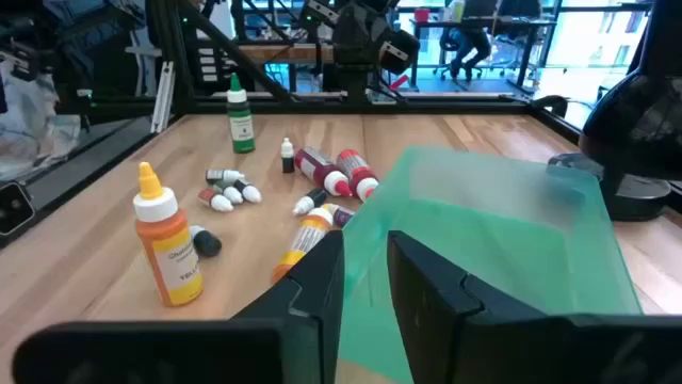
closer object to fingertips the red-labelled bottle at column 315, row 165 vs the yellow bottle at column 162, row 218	yellow bottle
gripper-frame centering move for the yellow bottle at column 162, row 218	0.134 m to the left, then 0.047 m down
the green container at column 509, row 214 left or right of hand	right
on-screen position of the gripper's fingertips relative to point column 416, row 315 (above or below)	above
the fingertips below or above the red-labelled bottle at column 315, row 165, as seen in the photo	below
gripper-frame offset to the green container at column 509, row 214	0.178 m to the right, then 0.104 m down, then 0.254 m forward
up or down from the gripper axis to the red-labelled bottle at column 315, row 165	down
